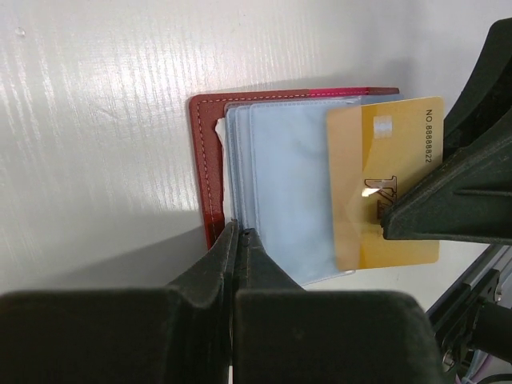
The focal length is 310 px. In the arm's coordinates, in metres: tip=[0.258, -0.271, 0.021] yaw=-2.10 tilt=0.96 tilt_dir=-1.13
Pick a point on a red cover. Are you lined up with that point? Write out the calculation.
Red cover: pixel (205, 107)
Going straight down, the gripper lands at: (234, 232)
Gap right in the image ≈ -0.016 m
Gap up in the image ≈ 0.058 m
Image right, in the arm's axes = (cos(yaw), sin(yaw)) = (cos(-2.10), sin(-2.10)) = (-0.505, -0.863)
Image up, in the arm's axes = (-sin(yaw), cos(yaw)) = (0.863, -0.505)
Move = gap right × image right + gap up × image up = -0.016 × (-0.505, -0.863) + 0.058 × (0.863, -0.505) = (0.058, -0.015) m
Goal = tip + move = (0.258, -0.271) + (0.058, -0.015) = (0.316, -0.286) m
Distance to move = √(0.058² + (-0.015)²) = 0.060 m
Lined up (within 0.02 m)? 0.060 ≥ 0.02, so no
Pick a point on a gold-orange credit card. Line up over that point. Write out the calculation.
Gold-orange credit card: pixel (385, 144)
Going straight down, the gripper lands at: (234, 232)
Gap right in the image ≈ 0.057 m
Gap up in the image ≈ 0.043 m
Image right, in the arm's axes = (cos(yaw), sin(yaw)) = (cos(-2.10), sin(-2.10)) = (-0.505, -0.863)
Image up, in the arm's axes = (-sin(yaw), cos(yaw)) = (0.863, -0.505)
Move = gap right × image right + gap up × image up = 0.057 × (-0.505, -0.863) + 0.043 × (0.863, -0.505) = (0.008, -0.071) m
Goal = tip + move = (0.258, -0.271) + (0.008, -0.071) = (0.266, -0.342) m
Distance to move = √(0.008² + (-0.071)²) = 0.071 m
Lined up to begin with (within 0.02 m)? 0.071 ≥ 0.02, so no
